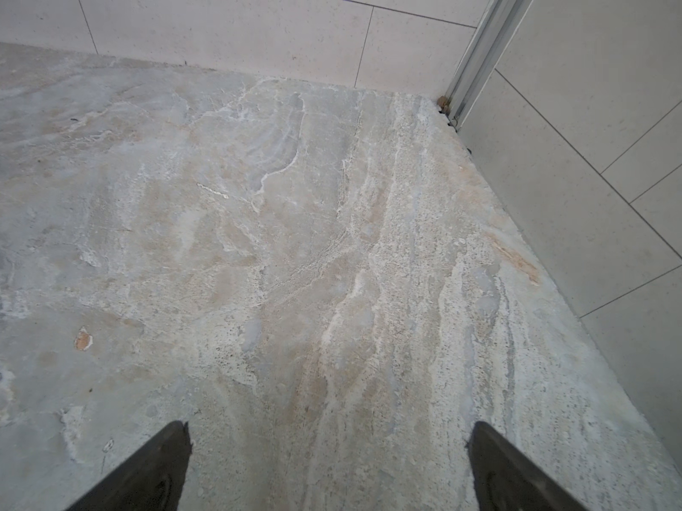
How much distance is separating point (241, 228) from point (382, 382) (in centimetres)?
14.1

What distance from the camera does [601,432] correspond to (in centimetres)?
19.0

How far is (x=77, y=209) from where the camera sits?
0.187 metres

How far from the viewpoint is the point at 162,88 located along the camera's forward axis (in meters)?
0.291

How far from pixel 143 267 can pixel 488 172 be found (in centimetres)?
42.1

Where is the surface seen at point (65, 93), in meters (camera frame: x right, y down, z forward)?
(-0.250, -0.138, 0.253)

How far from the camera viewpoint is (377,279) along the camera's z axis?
0.709ft

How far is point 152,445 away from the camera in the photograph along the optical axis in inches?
2.75

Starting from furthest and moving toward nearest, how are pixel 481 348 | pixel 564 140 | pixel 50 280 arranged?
pixel 564 140, pixel 481 348, pixel 50 280

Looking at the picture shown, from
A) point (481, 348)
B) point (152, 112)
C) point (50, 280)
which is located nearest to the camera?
point (50, 280)

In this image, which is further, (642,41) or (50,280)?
(642,41)

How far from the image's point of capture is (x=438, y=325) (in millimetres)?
205

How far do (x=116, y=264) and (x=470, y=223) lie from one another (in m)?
0.287

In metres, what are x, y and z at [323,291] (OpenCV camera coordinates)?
(-0.013, 0.024, 0.198)

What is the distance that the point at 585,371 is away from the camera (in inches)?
8.46

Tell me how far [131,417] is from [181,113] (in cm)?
25.5

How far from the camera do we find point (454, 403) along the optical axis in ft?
0.575

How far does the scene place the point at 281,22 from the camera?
0.351 meters

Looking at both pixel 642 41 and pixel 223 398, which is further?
pixel 642 41

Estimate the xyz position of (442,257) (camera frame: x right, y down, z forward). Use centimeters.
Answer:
(8.3, 0.3, 24.7)

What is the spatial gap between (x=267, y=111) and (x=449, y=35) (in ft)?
0.874

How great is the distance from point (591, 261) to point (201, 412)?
0.363 m

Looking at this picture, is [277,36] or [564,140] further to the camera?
[277,36]
